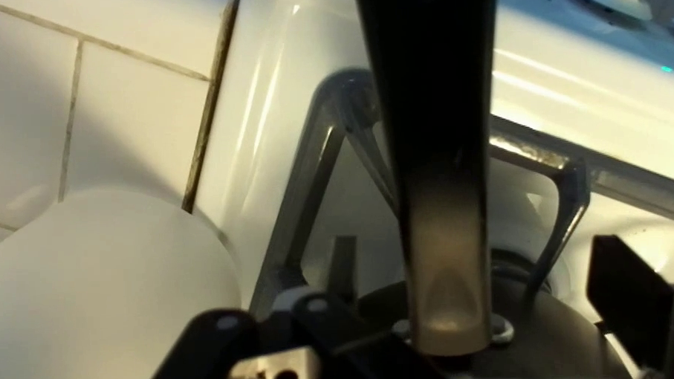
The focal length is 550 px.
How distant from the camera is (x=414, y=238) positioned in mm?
136

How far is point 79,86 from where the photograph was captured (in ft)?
0.870

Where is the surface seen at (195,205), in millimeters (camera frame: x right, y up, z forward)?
(-72, -8, 286)

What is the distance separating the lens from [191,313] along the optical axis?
240 mm

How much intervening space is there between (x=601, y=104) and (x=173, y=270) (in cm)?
21.2

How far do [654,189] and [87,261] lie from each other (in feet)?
0.863

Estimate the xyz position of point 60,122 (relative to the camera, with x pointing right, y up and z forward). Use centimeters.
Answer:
(-13.2, 3.2, 27.4)

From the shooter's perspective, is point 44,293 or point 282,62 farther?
point 282,62

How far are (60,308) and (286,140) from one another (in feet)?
0.395

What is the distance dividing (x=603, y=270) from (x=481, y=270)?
37 millimetres

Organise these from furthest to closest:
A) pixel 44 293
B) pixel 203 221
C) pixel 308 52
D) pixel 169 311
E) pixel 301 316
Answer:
pixel 203 221, pixel 308 52, pixel 169 311, pixel 44 293, pixel 301 316

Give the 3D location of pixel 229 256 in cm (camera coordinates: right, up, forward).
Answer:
(-5.7, -3.6, 29.4)

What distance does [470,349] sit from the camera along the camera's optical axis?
0.535ft

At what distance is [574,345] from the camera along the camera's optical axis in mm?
219

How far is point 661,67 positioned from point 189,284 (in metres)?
0.238

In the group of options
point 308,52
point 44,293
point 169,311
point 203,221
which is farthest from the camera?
point 203,221

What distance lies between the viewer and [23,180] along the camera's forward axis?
288 millimetres

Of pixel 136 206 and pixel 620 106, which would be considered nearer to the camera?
pixel 620 106

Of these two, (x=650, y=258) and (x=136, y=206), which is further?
(x=650, y=258)

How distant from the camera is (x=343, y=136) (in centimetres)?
26.9

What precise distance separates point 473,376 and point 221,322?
0.105 metres

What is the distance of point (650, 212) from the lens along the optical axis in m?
0.294

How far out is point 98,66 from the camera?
0.855ft
